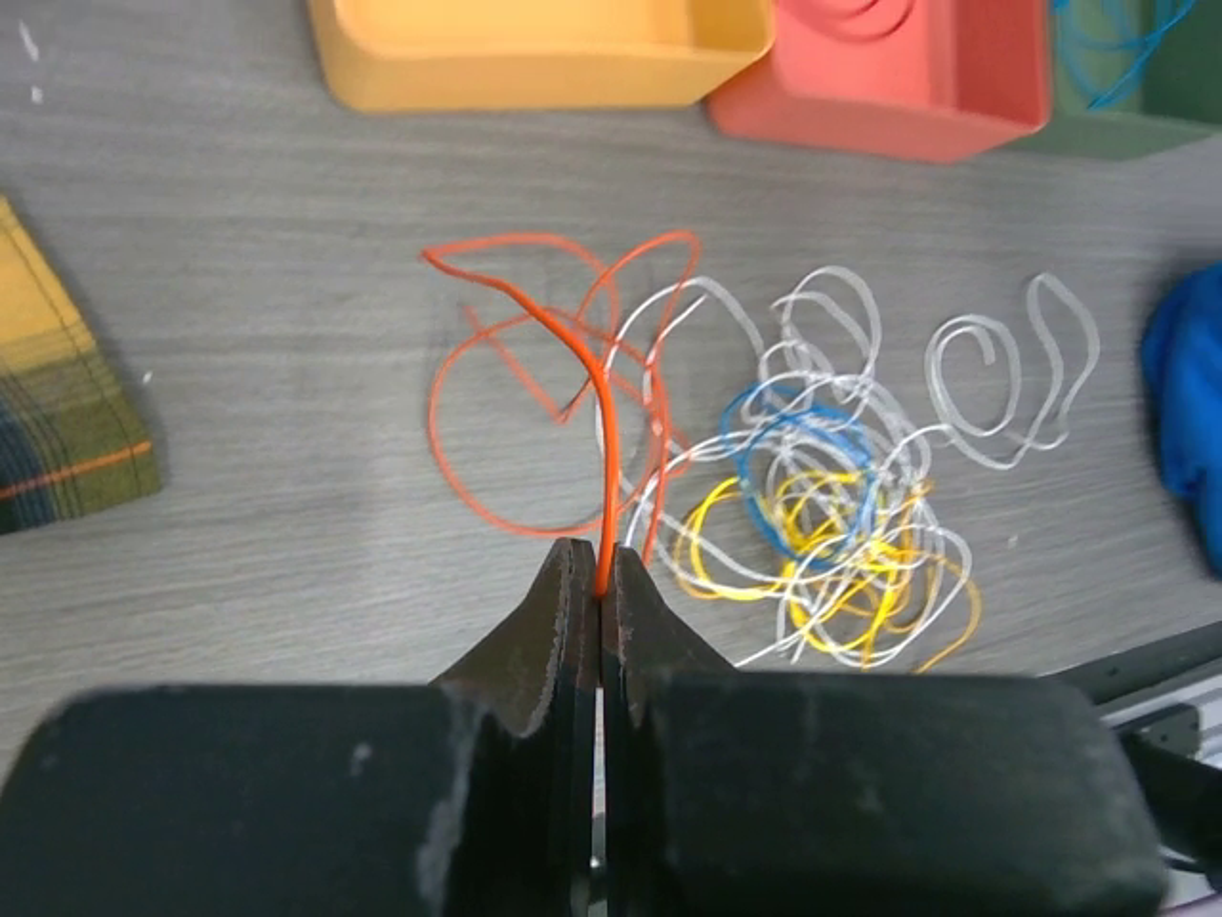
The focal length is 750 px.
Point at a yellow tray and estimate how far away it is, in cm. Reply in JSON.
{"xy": [396, 56], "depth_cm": 25.3}
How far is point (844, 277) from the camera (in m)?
0.416
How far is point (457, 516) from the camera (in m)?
0.325
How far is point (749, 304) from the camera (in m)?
0.388
